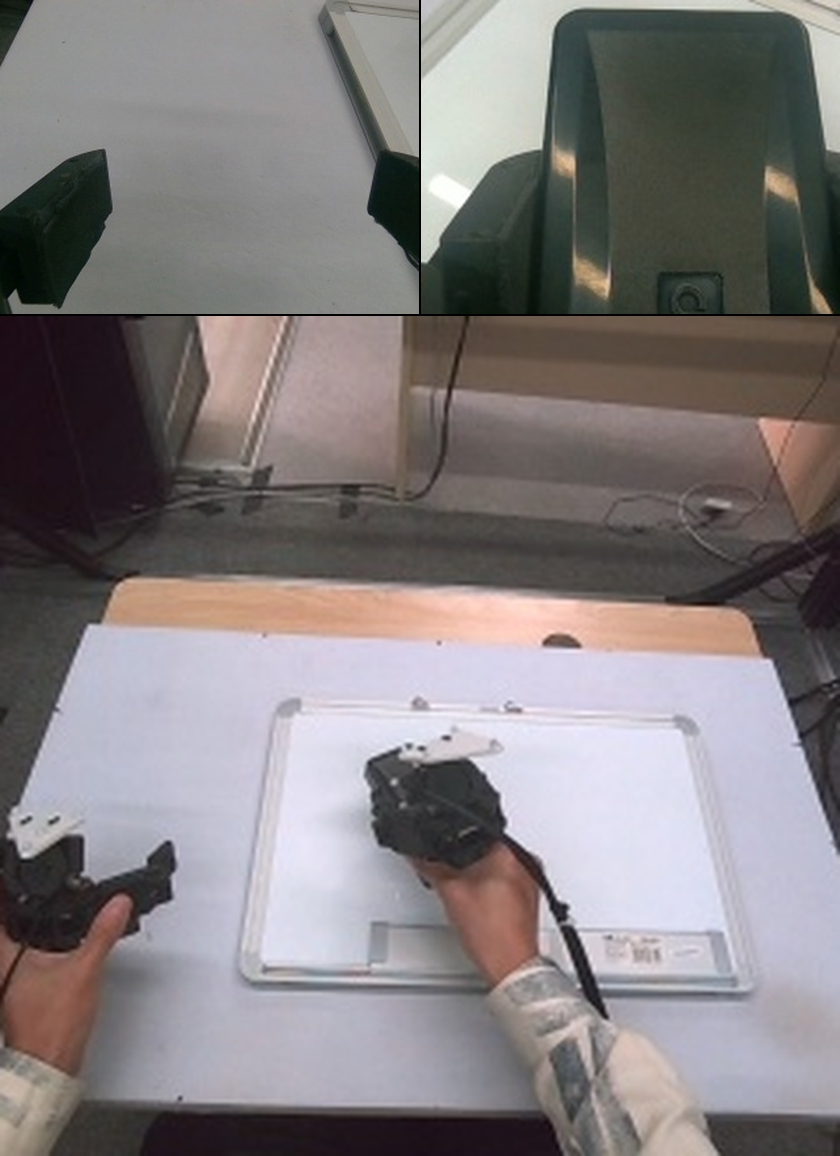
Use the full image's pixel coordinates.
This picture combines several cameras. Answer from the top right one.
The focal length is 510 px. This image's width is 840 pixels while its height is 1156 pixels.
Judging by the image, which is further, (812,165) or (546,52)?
(546,52)

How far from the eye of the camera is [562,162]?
83 millimetres

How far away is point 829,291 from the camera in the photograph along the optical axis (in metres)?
0.073

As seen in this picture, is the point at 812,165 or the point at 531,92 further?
the point at 531,92

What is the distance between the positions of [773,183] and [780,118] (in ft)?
0.040

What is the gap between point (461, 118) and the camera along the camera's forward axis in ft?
0.621

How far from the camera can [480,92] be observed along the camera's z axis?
0.195 m

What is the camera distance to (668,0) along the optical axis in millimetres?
218

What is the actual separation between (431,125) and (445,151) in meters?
0.013

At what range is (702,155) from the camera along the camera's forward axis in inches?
3.21

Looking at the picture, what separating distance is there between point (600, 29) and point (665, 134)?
24 millimetres

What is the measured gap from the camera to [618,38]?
9.2 cm

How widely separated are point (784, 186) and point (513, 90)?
0.452ft

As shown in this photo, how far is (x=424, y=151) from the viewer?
0.183 metres

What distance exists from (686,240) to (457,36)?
0.165 meters

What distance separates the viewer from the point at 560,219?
0.258ft

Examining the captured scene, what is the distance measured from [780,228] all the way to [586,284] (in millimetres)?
31

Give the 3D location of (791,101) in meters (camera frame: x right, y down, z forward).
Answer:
(0.027, -0.009, 0.086)

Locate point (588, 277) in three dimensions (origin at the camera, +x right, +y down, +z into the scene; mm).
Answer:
(-6, 18, 74)

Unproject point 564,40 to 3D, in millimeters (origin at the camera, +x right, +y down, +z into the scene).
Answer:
(-12, -20, 92)
